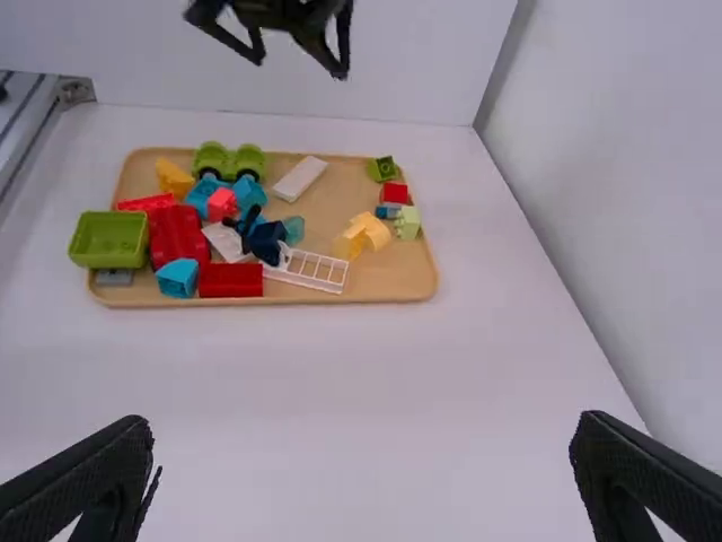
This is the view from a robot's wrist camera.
Could you check if point x=188, y=410 is closer to the camera than 90 centimetres? Answer in JSON.
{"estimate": true}
Say how far point x=375, y=325 is from point x=129, y=272. (Unit: cm) Round it. Answer in JSON.
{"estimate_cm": 26}
Judging from the image, how far is point x=298, y=57 from point x=380, y=258 in cm? Round it. Answer in JSON.
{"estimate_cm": 35}
Is point x=187, y=312 less than 67 centimetres out from the lens? Answer in JSON.
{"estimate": true}
From where this photo was taken, how far away is point x=129, y=272 in cm? Round it. Answer in JSON.
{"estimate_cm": 45}
Compute the depth of point x=380, y=258 in camera coordinates. (Unit: cm) Round it. Answer in JSON.
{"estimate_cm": 54}
please estimate depth for point x=298, y=57
(Unit: cm) Round it. Answer in JSON.
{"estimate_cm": 67}
